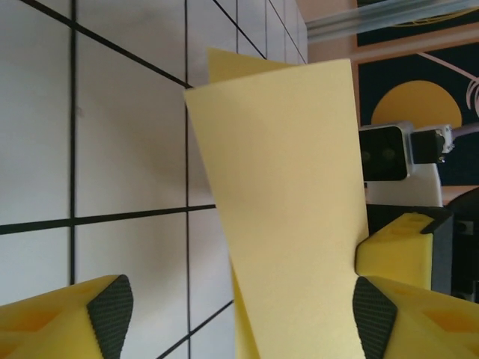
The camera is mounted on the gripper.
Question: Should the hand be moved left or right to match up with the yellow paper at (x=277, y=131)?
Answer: Right

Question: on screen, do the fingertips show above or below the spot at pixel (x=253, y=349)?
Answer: Above

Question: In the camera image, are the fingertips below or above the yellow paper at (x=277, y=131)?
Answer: Below

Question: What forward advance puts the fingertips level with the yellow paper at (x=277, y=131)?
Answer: 0.055 metres

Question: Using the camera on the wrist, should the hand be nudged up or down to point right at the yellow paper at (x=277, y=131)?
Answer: Up

